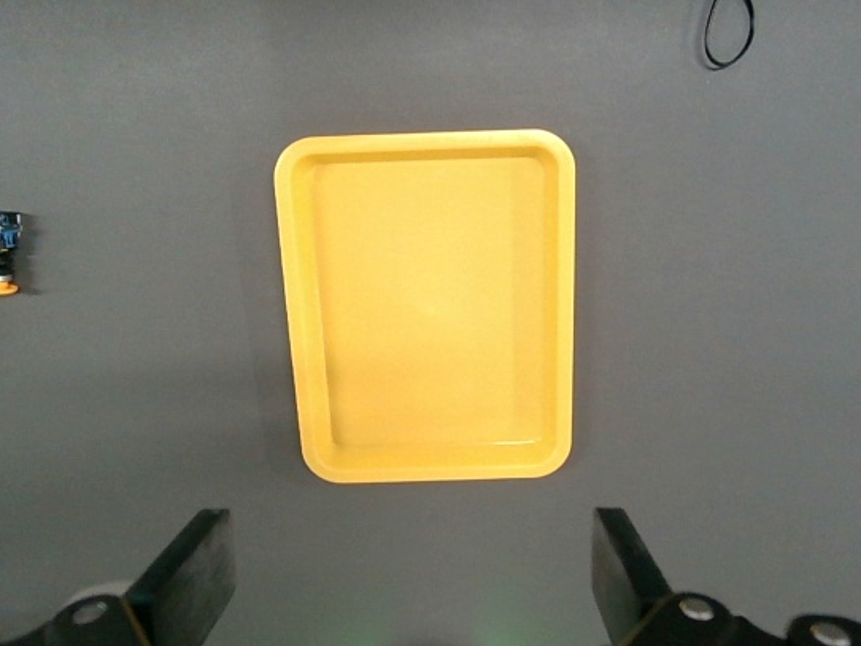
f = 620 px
In the real world, how wide is the yellow tray at pixel 429,305? [cm] Just the number.
26.7
